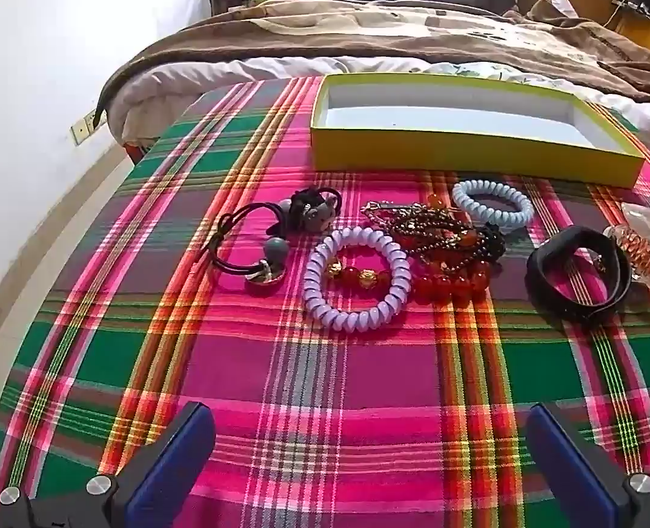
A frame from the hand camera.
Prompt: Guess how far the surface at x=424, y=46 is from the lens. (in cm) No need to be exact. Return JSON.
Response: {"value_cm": 77}

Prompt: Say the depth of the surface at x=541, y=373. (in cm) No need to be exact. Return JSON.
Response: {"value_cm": 14}

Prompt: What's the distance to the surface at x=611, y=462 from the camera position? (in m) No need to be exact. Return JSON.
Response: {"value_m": 0.06}

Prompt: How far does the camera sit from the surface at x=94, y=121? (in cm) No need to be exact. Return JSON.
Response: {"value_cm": 78}

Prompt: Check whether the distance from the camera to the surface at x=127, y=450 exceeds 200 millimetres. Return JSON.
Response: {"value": false}

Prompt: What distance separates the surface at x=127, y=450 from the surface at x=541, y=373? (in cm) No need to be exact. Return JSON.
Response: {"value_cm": 18}

